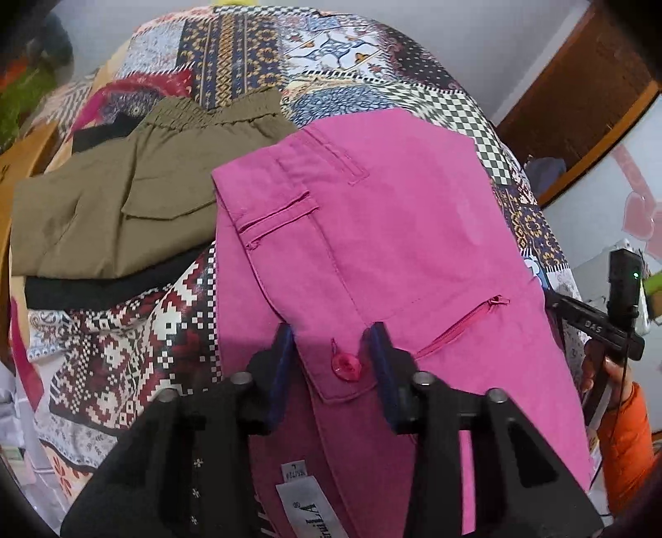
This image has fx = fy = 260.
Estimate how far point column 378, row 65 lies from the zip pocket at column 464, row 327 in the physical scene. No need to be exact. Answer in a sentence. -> Between the zip pocket at column 464, row 327 and point column 378, row 65, the distance is 45 cm.
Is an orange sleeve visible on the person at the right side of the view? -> Yes, it is.
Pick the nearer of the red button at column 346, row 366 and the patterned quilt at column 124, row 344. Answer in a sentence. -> Between the red button at column 346, row 366 and the patterned quilt at column 124, row 344, the lens is nearest to the red button.
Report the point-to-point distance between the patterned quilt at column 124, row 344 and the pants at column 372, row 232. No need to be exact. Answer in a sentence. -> The direct distance between the patterned quilt at column 124, row 344 and the pants at column 372, row 232 works out to 22 cm.
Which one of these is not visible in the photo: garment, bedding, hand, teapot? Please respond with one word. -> Teapot
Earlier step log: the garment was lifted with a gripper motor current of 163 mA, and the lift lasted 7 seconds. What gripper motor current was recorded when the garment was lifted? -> The recorded gripper motor current was 163 mA.
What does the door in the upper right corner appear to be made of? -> The door appears to be made of brown wood.
